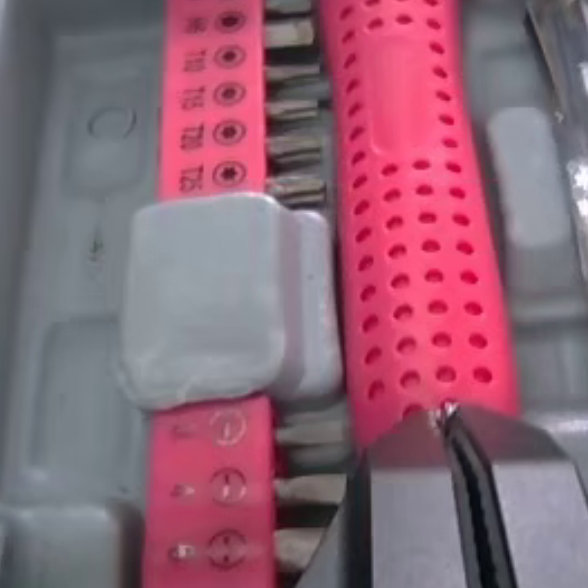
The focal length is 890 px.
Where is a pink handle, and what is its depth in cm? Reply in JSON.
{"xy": [428, 323], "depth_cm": 11.1}
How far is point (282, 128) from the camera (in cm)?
13.8
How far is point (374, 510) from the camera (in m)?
0.070
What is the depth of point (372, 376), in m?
0.111
